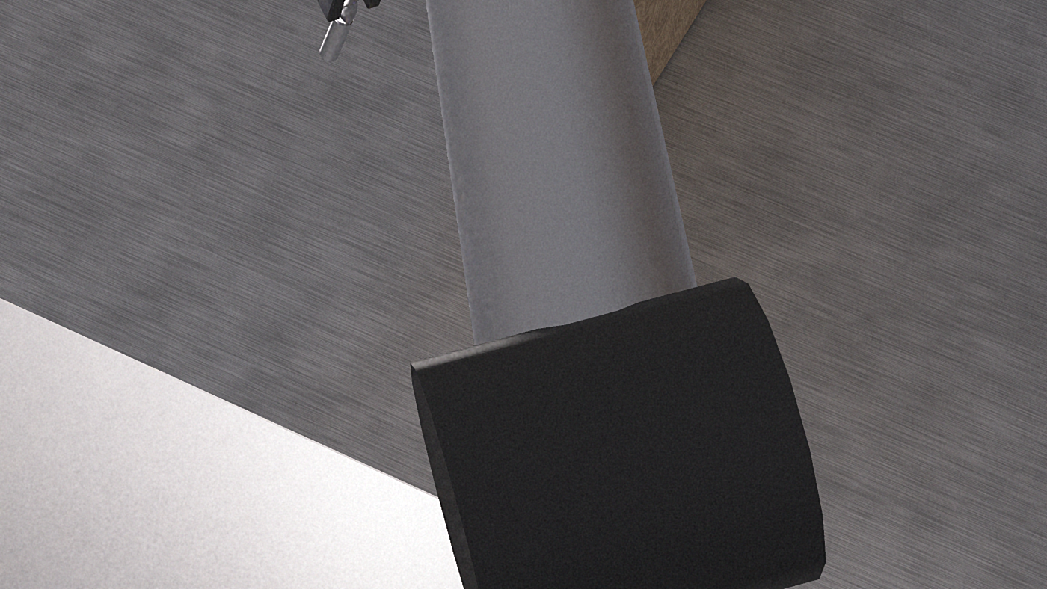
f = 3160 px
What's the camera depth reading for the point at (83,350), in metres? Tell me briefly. It's about 1.64 m away.
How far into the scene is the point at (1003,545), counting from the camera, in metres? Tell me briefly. Its depth is about 2.57 m.
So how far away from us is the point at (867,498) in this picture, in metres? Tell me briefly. I'd say 2.59 m.
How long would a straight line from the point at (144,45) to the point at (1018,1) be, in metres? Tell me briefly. About 0.80 m, straight-line.
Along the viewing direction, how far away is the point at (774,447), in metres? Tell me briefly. The camera is 0.80 m from the point at (774,447).
